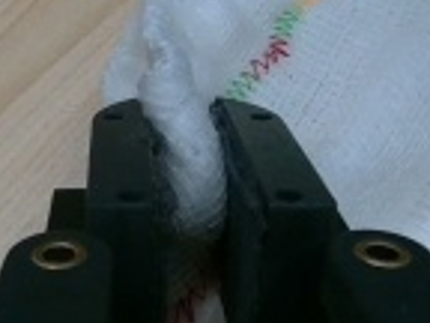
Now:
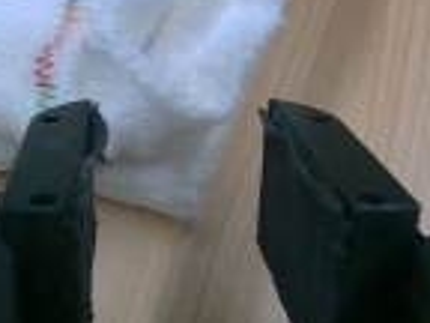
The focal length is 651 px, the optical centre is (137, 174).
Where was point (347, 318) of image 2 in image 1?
on the gripper
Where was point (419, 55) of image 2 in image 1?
out of view
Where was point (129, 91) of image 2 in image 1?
moved
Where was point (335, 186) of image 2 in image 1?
on the gripper
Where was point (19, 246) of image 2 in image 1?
on the gripper
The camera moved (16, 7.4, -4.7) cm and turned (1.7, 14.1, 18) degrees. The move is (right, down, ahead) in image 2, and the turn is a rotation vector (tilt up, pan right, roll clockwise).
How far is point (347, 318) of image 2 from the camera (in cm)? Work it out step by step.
In image 1: it moves with the camera, so can't triangulate
Depth ≈ 8.1 cm
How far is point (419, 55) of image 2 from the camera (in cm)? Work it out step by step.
In image 1: out of view, so can't triangulate
Depth ≈ 15.5 cm
